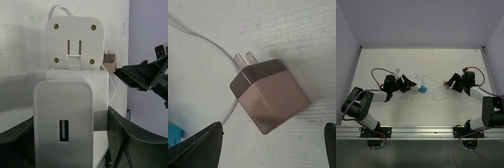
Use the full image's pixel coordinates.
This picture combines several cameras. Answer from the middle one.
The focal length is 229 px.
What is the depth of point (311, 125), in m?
0.177
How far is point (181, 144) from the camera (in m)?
0.106
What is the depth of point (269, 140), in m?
0.209
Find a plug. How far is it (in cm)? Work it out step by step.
Pixel: (269, 96)
Edge pixels: (249, 65), (286, 120)
Size in pixels = sqrt((286 - 249)^2 + (120 - 65)^2) = 66 px
Actual size: about 4.4 cm
Depth = focal length * actual size / size in pixels = 229 * 4.4 / 66 = 15.3 cm
